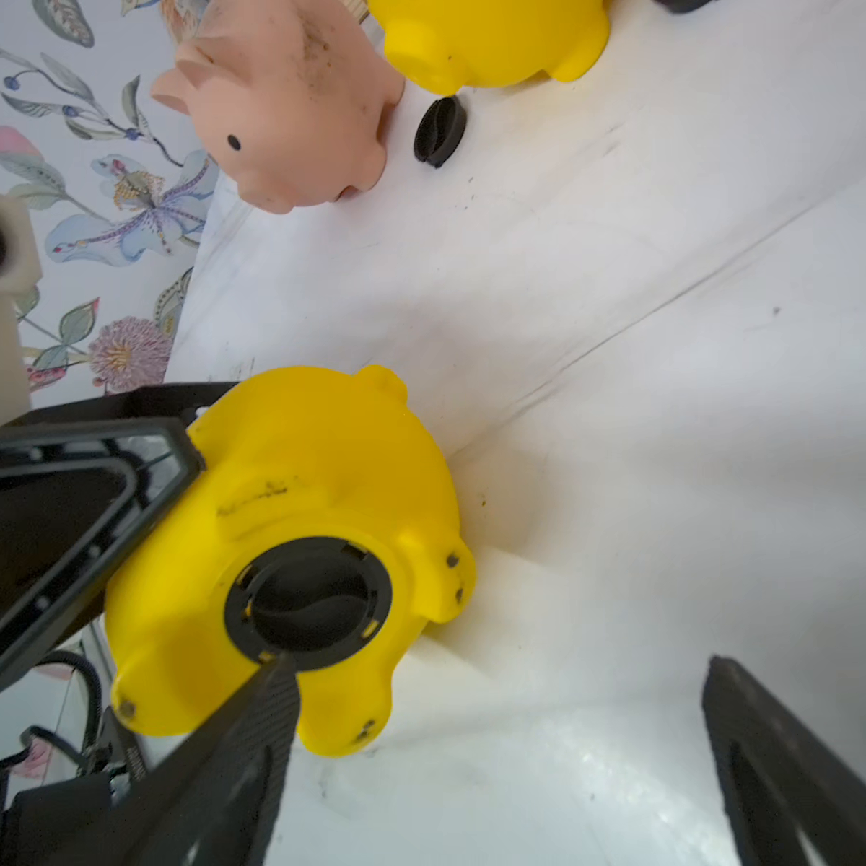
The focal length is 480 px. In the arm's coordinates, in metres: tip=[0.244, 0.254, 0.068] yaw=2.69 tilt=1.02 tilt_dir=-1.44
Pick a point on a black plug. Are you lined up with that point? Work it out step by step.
Black plug: pixel (308, 600)
Spot straight below the gripper: (636, 663)
Error right in the picture: about -0.064 m
Error up in the picture: about 0.015 m
Picture right, in the arm's axes = (cos(yaw), sin(yaw)) = (cos(2.69), sin(2.69)) = (-0.900, 0.436)
Picture up, in the arm's axes = (-sin(yaw), cos(yaw)) = (-0.436, -0.900)
Move = error right * picture right + error up * picture up = -0.064 * (-0.900, 0.436) + 0.015 * (-0.436, -0.900) = (0.051, -0.041) m
Goal = tip + move = (0.244, 0.254) + (0.051, -0.041) = (0.295, 0.213) m
Distance to move = sqrt(0.051^2 + (-0.041)^2) = 0.065 m
Lined up (within 0.02 m)? 0.065 >= 0.02, so no
